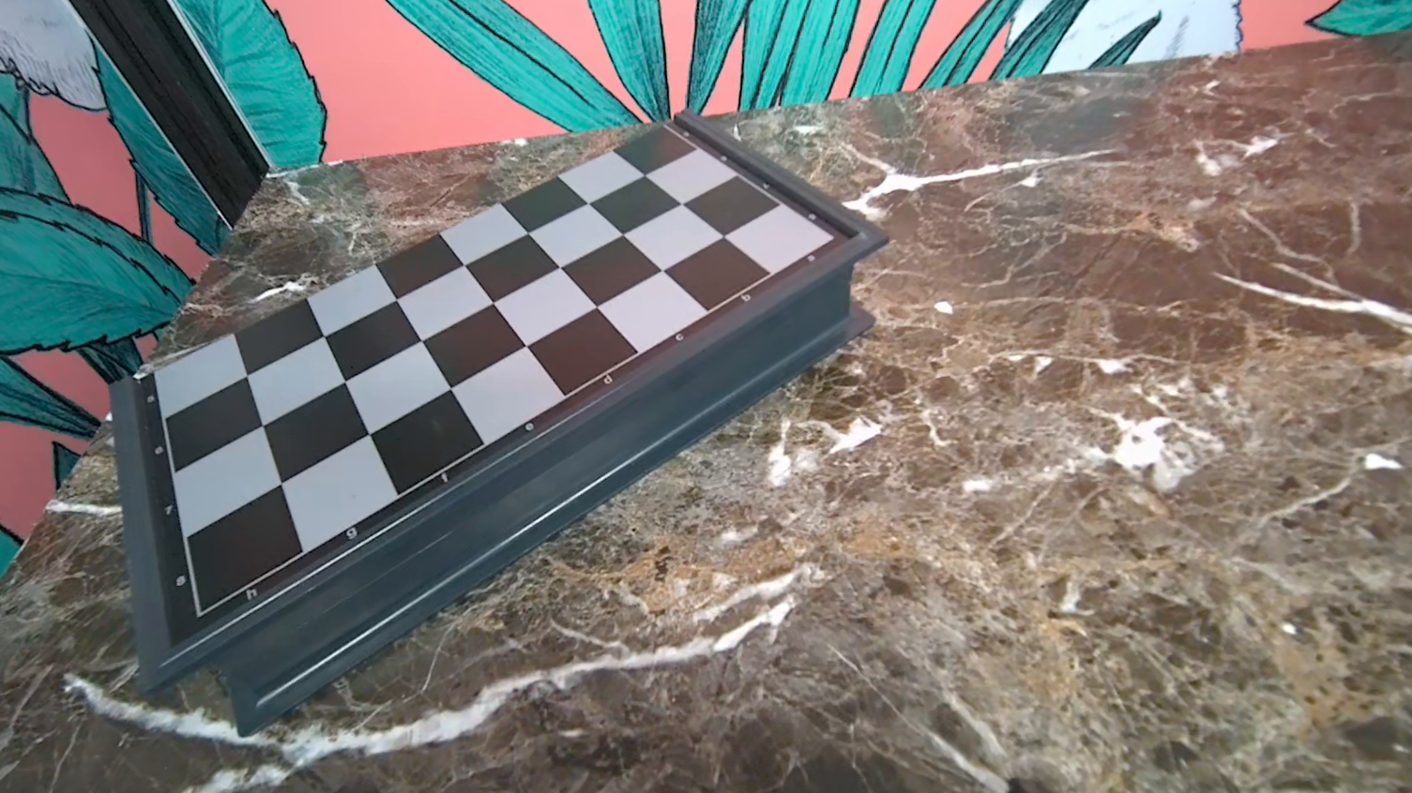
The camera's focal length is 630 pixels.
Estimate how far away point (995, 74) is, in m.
0.393
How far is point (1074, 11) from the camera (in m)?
0.370
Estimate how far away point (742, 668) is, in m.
0.182
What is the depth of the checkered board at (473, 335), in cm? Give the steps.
Real size ≈ 22.9 cm
Edge pixels: (174, 500), (756, 181)
Size in pixels = √((756 − 174)² + (500 − 181)²) = 664 px
Distance from the camera = focal length × real size ÷ size in pixels = 630 × 22.9 ÷ 664 = 21.7 cm
